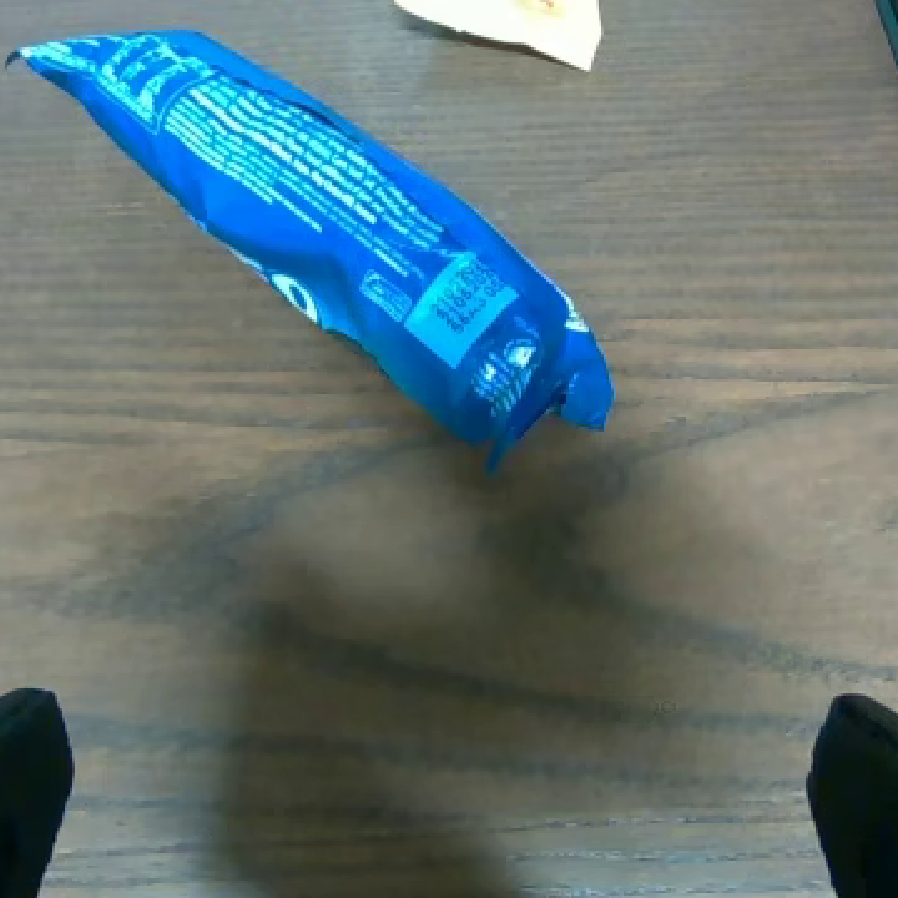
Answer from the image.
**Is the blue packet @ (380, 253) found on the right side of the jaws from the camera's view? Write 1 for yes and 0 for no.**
0

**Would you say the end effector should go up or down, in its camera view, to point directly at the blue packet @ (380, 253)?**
up

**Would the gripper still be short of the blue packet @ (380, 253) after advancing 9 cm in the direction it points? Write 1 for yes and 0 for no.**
1

